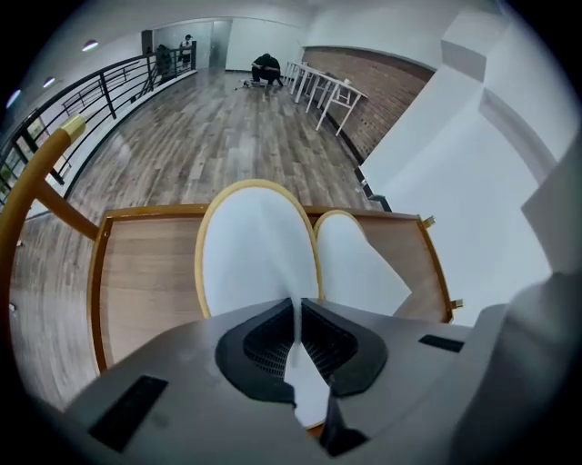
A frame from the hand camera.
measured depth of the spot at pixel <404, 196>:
44 in
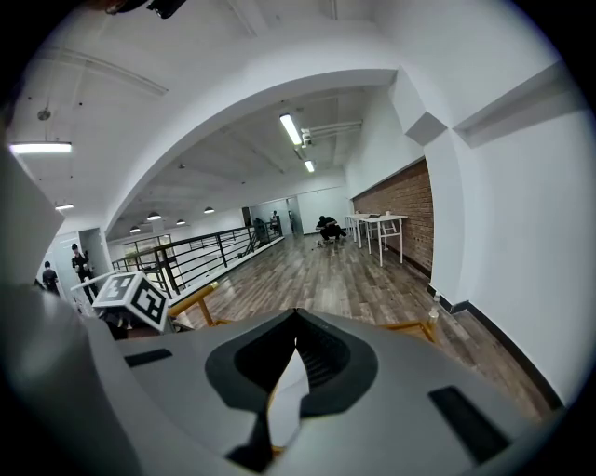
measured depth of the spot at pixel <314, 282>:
79 in
